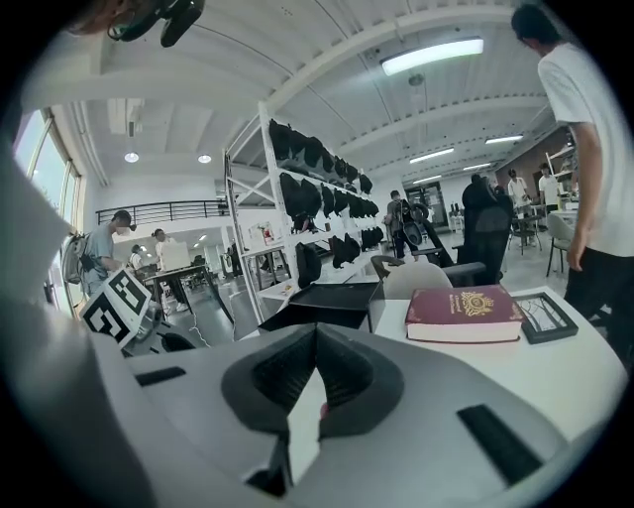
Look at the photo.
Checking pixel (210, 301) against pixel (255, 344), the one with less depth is pixel (255, 344).
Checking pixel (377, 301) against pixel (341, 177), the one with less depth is pixel (377, 301).
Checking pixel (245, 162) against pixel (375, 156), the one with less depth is pixel (245, 162).
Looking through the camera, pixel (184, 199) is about 13.9 ft away.
